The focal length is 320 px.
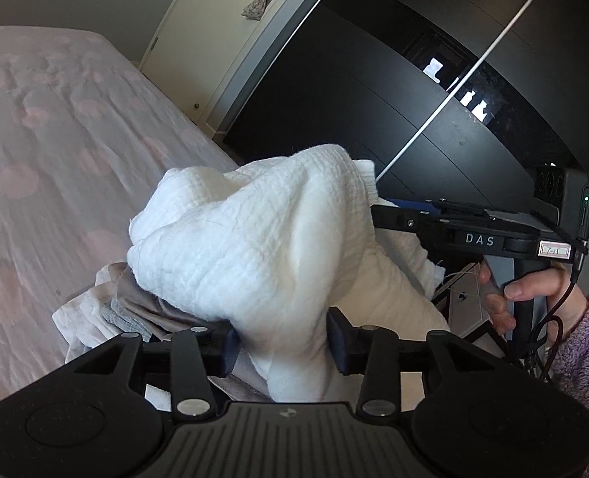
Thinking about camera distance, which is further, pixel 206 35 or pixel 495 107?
pixel 206 35

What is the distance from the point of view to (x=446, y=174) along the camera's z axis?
4.329 ft

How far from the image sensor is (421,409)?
0.186ft

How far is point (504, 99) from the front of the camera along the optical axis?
1094mm

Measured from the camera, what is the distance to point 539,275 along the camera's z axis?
18.6 centimetres

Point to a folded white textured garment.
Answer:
[252, 245]

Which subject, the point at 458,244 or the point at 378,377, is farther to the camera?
the point at 458,244

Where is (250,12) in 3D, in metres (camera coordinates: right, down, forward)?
(-0.235, -1.262, 1.415)

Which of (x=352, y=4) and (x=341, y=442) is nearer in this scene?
(x=341, y=442)

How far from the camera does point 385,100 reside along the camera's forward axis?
136.4cm

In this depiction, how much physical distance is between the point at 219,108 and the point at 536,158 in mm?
1718

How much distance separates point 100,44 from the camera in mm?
795

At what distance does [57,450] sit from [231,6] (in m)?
2.070

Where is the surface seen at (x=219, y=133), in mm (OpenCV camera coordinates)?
(-453, -636, 1803)

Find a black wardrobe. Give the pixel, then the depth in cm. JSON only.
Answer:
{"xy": [413, 85], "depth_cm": 128.2}

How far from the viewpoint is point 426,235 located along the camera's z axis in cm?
20.6

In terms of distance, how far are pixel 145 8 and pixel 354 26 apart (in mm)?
1411

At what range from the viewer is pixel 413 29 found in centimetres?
119.4

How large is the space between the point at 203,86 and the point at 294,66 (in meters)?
0.610
